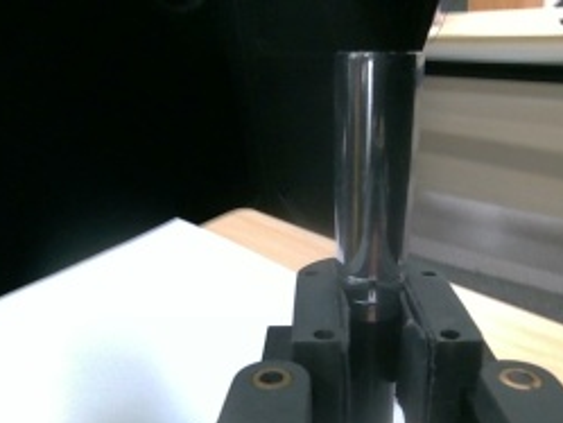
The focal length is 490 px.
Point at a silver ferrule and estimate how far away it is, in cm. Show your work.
Pixel: (378, 73)
Endpoints: (378, 53), (378, 320)
Apparent span = 320 - 53 = 267 px
Physical span: about 4.6 cm
Distance = focal length * physical span / apparent span = 490 * 4.6 / 267 = 8.4 cm
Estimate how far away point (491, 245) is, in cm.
161.5
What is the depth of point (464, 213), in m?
1.623
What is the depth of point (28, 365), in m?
0.419
